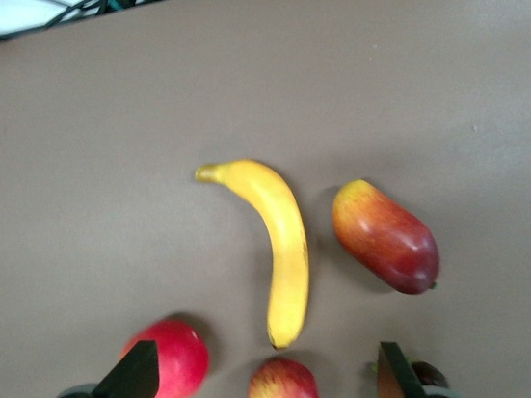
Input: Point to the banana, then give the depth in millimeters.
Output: column 278, row 235, 336 millimetres
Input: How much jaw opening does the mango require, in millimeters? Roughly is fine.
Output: approx. 62 millimetres
